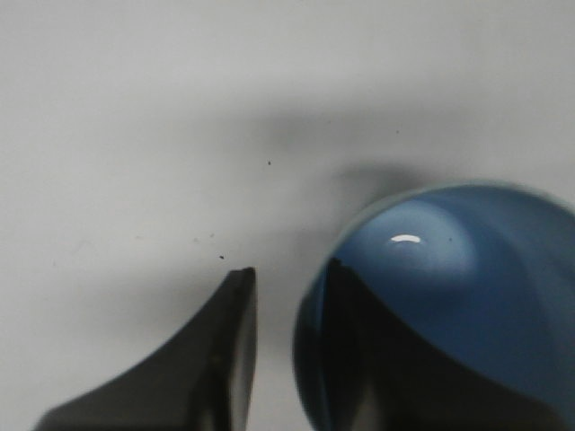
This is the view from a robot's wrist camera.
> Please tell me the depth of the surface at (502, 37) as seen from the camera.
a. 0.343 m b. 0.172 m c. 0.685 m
b. 0.172 m
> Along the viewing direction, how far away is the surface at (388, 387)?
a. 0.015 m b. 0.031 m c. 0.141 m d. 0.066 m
d. 0.066 m
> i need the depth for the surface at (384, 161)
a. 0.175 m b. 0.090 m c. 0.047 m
a. 0.175 m
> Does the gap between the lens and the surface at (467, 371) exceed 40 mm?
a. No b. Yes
b. Yes
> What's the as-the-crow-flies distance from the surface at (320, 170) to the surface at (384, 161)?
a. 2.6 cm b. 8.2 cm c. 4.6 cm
a. 2.6 cm
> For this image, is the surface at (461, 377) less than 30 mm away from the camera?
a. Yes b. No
b. No
